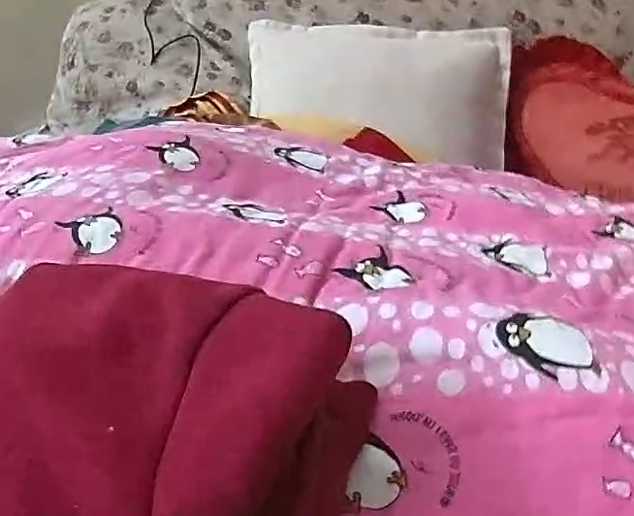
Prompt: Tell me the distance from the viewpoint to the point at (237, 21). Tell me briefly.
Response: It's roughly 38.1 inches from the lens.

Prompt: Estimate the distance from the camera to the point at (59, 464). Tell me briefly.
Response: 6.9 inches from the camera.

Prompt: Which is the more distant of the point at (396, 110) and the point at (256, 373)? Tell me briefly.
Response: The point at (396, 110) is further.

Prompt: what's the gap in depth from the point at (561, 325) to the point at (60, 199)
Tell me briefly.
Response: Roughly 4.8 inches farther from the camera.

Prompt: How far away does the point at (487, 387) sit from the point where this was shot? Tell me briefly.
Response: 10.6 inches.

